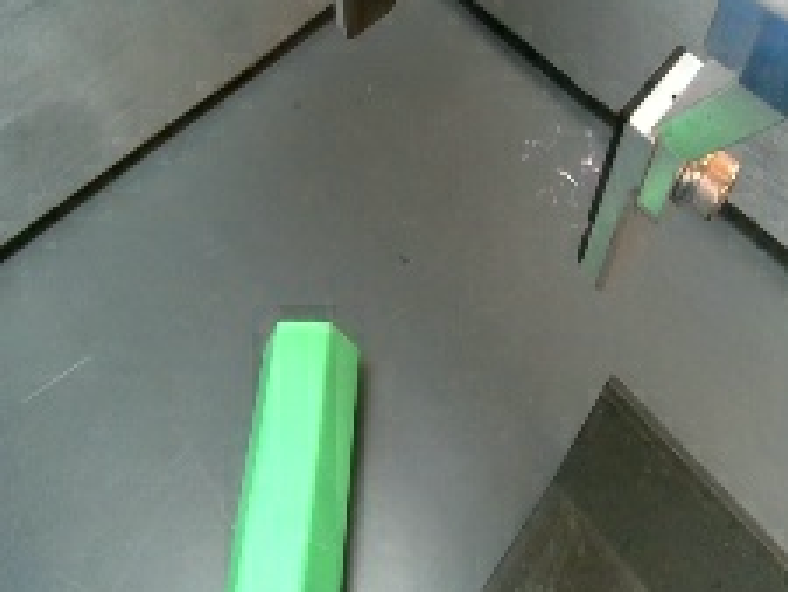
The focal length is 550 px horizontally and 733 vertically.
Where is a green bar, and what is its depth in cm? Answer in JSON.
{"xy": [285, 590], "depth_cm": 17.6}
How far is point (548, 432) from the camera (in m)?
0.238
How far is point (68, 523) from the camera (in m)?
0.220
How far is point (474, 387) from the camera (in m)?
0.247
